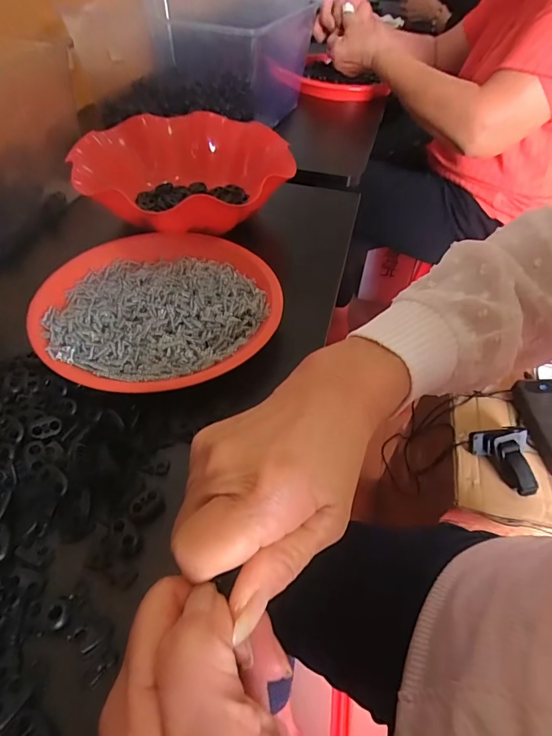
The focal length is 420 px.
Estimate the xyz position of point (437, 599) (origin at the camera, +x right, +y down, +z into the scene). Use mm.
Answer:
(130, 187, 337)

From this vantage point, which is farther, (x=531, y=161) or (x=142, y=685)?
(x=531, y=161)

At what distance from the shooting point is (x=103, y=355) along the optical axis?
0.994 feet

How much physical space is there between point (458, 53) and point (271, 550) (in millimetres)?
1271

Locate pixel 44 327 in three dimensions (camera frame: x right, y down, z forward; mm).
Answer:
(-174, -31, 315)

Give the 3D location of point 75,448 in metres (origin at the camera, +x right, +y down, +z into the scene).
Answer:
(-0.125, 0.050, 0.261)

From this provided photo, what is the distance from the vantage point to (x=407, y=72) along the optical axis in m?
0.662

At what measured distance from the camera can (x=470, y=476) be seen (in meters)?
0.562

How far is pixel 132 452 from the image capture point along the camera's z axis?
0.877 ft

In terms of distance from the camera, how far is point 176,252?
0.403 metres

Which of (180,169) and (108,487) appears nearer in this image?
(108,487)

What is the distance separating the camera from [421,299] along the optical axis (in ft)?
0.824

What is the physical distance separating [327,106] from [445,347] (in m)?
0.754

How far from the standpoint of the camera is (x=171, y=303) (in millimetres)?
348

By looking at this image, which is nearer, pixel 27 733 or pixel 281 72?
pixel 27 733

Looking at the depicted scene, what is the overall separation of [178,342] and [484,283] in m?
0.215

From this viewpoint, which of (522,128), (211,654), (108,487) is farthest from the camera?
(522,128)

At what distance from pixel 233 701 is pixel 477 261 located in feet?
0.840

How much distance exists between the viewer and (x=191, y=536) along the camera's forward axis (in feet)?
0.523

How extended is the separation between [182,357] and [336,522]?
178 millimetres

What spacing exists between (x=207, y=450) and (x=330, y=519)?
2.43 inches

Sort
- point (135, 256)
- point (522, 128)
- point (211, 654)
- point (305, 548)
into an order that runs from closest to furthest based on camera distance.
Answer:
point (211, 654), point (305, 548), point (135, 256), point (522, 128)

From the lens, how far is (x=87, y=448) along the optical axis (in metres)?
0.263
